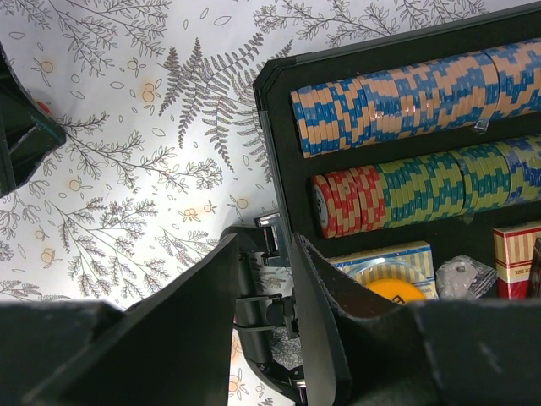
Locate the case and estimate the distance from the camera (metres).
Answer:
[275, 127], 0.195 metres

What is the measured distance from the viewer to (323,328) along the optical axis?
70 mm

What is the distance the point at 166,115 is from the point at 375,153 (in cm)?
15.3

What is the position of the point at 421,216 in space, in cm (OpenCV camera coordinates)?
(8.6, 0.7, 18.7)

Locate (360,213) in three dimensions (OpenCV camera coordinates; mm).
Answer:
(51, 5, 185)

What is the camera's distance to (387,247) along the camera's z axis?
0.203 metres

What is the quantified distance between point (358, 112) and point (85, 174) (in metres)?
0.212

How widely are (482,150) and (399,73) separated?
6.4 cm

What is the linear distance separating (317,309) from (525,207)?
0.611ft

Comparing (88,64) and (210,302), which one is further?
(88,64)

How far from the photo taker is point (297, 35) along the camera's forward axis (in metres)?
0.231

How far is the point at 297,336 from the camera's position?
224 mm

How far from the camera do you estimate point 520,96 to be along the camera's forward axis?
6.70 inches

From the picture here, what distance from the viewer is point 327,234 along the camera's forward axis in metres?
0.200

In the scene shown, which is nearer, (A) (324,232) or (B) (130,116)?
(A) (324,232)

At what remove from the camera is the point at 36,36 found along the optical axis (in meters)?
0.240

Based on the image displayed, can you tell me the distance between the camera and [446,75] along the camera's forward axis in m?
0.170

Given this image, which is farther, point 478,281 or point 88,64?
point 88,64
